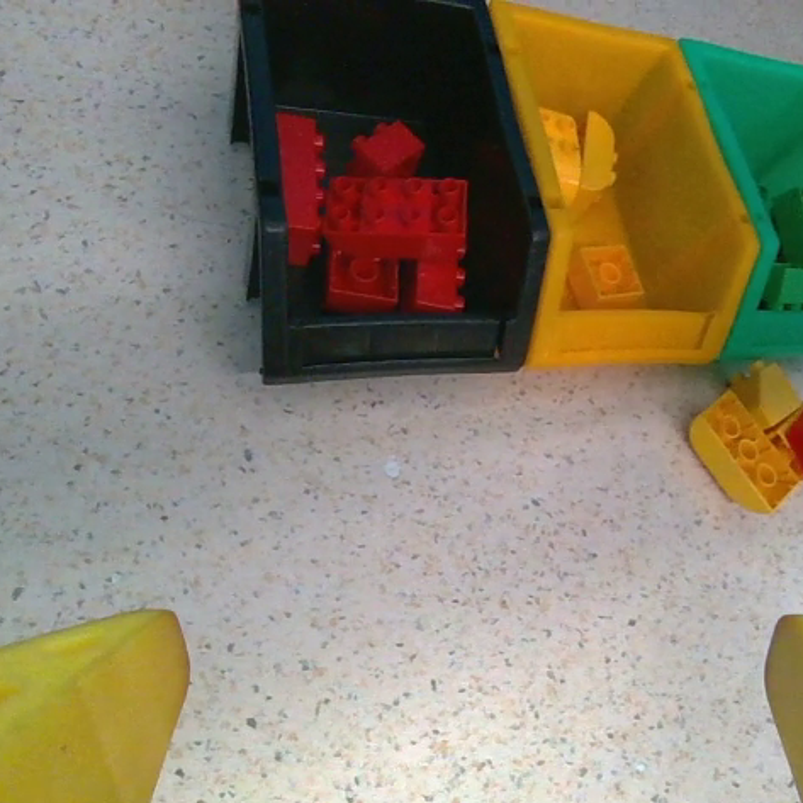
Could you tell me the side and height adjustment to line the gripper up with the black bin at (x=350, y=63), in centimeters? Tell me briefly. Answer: Correction is 6.6 centimeters to the left and 7.6 centimeters up.
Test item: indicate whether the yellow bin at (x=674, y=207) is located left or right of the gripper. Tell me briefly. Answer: Right, that's it.
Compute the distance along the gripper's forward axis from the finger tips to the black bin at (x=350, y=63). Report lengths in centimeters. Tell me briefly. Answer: Estimated 31.0 centimeters.
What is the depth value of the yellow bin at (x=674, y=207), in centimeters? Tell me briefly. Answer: 37.2 centimeters from the camera.
